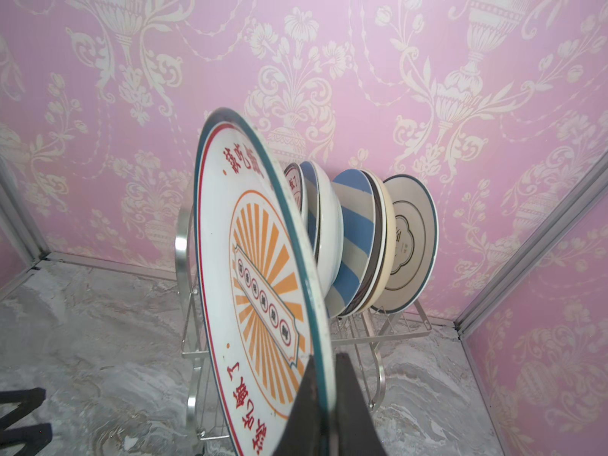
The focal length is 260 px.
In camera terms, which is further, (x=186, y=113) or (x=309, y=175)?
(x=186, y=113)

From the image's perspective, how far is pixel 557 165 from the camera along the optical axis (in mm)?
455

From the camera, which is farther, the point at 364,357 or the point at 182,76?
the point at 364,357

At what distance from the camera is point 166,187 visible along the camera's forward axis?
23.51 inches

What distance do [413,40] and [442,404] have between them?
0.703 meters

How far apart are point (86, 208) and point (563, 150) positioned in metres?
1.031

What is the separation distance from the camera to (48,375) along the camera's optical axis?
53.0 cm

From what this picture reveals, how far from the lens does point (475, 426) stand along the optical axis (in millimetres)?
551

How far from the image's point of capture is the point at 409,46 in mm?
382

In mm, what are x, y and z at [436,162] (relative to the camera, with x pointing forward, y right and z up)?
(484, 265, 123)

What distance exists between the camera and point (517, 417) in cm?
56.0

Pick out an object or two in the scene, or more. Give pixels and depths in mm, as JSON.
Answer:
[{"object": "dish rack", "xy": [181, 253], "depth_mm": 292}, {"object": "racked plates", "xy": [354, 236], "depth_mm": 316}, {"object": "sunburst plate", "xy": [252, 284], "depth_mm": 172}]

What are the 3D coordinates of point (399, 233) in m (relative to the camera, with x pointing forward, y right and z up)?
(0.393, 0.152, -0.008)

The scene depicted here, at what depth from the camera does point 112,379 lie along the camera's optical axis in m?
0.537

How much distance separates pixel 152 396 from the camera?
525 mm

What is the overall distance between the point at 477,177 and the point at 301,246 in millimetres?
560

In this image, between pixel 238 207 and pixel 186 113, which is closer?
pixel 238 207

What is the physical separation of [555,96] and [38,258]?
1195 mm
